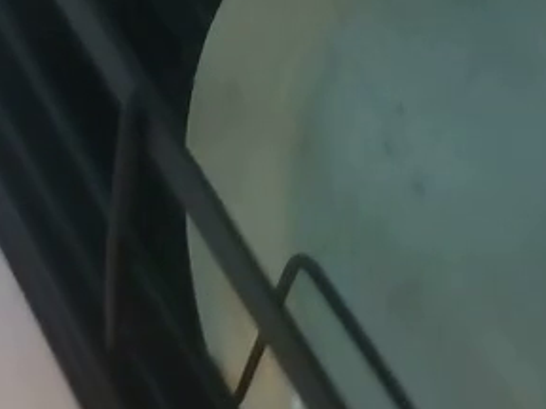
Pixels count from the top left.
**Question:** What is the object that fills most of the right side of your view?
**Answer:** a pale plate

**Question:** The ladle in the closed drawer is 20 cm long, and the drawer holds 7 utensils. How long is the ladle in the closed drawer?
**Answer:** 20 cm

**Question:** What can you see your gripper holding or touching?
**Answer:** nothing; no gripper is in view

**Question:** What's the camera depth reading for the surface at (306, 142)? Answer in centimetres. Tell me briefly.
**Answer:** About 24.3 cm from the camera.

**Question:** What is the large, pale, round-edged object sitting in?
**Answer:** a dark wire rack

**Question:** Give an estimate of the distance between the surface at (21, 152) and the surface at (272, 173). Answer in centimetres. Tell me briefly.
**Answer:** About 12.5 cm, straight-line.

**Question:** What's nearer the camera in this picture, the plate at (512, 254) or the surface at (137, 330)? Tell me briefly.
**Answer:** Looks like the plate at (512, 254).

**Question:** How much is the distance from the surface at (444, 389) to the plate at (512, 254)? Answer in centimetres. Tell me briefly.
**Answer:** ~3.7 cm

